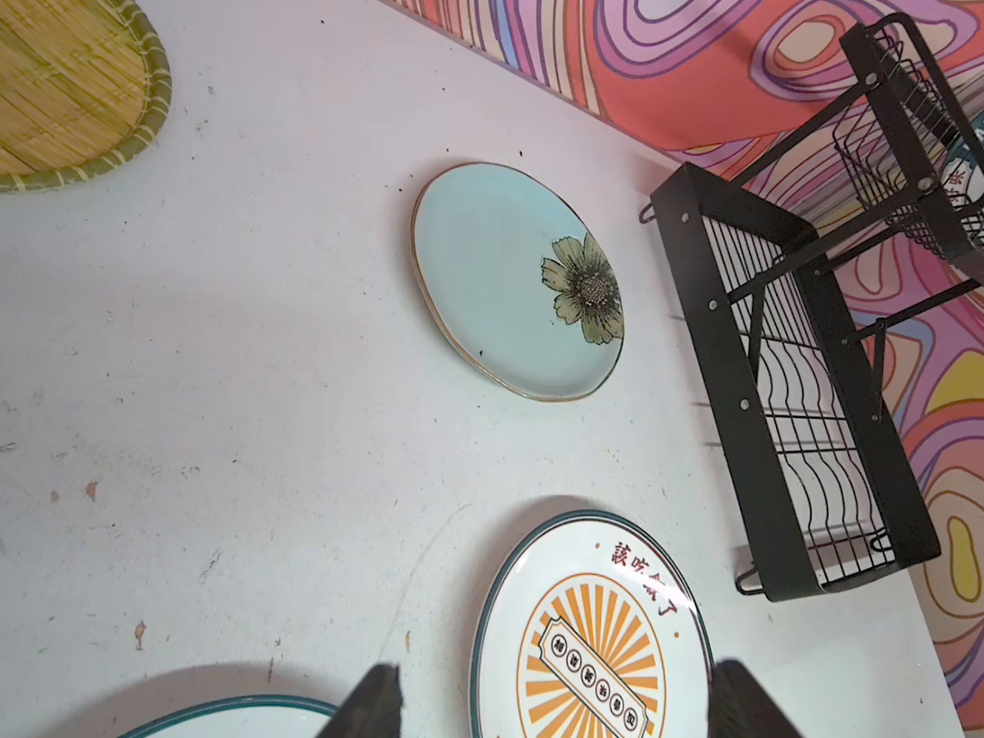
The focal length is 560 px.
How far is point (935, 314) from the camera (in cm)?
75.5
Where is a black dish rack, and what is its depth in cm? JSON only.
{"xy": [819, 467], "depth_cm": 60.6}
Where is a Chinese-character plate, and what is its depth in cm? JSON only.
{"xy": [592, 656], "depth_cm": 37.0}
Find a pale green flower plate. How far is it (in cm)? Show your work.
Location: (511, 263)
Opposite edges: (436, 178), (598, 387)
Apparent size = sqrt((598 - 436)**2 + (387 - 178)**2) = 264 px
True size ~ 19.7 cm
Depth = focal length * true size / apparent size = 560 * 19.7 / 264 = 41.8 cm
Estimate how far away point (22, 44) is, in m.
0.288
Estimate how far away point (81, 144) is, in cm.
28.1
